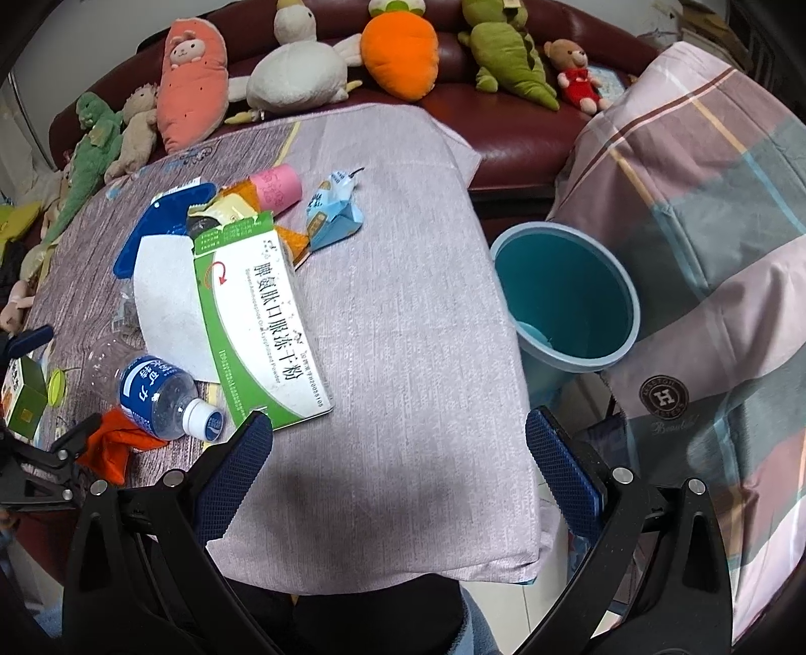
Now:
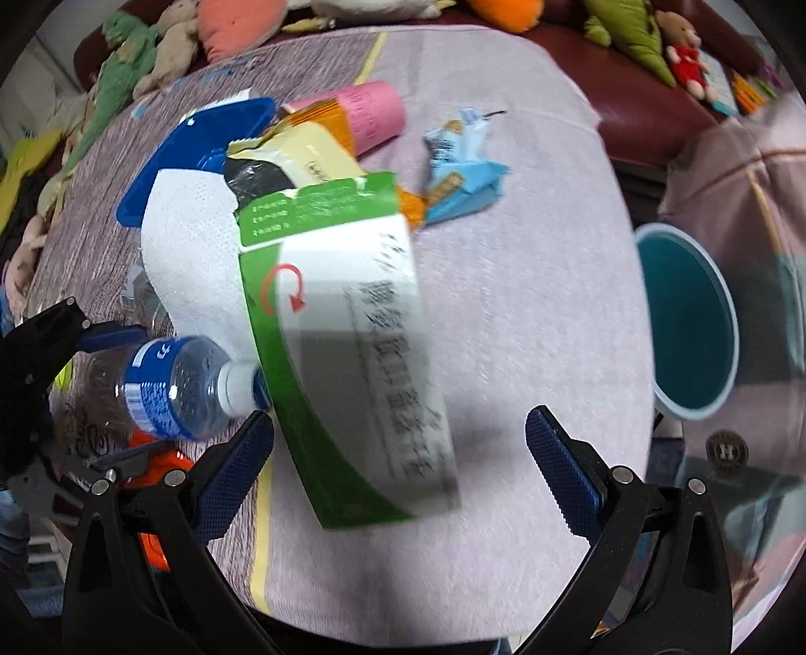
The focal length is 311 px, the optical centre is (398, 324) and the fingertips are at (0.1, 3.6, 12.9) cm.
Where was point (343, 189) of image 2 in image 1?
[246, 222]
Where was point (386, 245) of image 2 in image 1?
[266, 246]
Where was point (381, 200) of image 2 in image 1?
[264, 225]
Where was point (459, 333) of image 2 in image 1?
[332, 311]
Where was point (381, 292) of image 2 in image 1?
[264, 269]
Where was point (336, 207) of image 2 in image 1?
[242, 231]
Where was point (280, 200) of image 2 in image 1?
[215, 231]
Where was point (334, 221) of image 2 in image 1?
[241, 238]
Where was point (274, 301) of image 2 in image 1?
[211, 281]
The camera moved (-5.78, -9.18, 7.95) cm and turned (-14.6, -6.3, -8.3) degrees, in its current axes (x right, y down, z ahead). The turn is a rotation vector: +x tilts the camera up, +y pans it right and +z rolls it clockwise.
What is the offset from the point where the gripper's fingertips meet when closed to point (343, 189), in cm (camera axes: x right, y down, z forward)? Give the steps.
Same point in image 1: (246, 222)
Lens distortion: too large to triangulate
Depth by eye ≈ 11.7 cm
Right of the camera ≈ -2.2 cm
Down from the camera ≈ -5.5 cm
From the fingertips = (right, down, depth) − fingertips = (-2.2, -5.5, 11.7) − (0.1, 3.6, 12.9) = (-2.3, -9.1, -1.2) cm
Between the fingers? no
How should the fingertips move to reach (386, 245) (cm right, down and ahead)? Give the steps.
Same point in image 1: (266, 246)
Lens distortion: too large to triangulate
Depth by eye ≈ 11.8 cm
Right of the camera = (x − centre x) × depth ÷ focal length = (386 − 398) × 11.8 ÷ 311 = -0.5 cm
Down from the camera = (y − centre y) × depth ÷ focal length = (245 − 324) × 11.8 ÷ 311 = -3.0 cm
From the fingertips = (right, down, depth) − fingertips = (-0.5, -3.0, 11.8) − (0.1, 3.6, 12.9) = (-0.6, -6.6, -1.1) cm
Between the fingers? no
